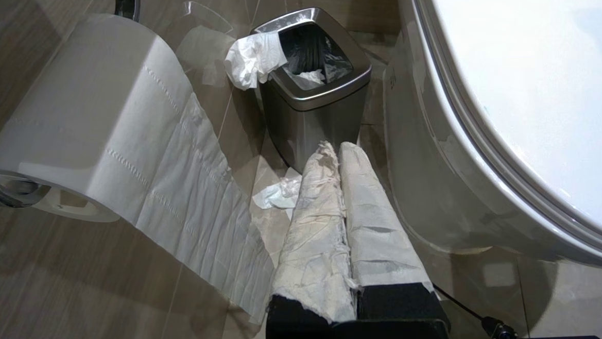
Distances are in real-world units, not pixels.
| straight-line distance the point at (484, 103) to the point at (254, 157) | 55.5 cm |
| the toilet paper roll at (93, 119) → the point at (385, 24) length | 104.7 cm |
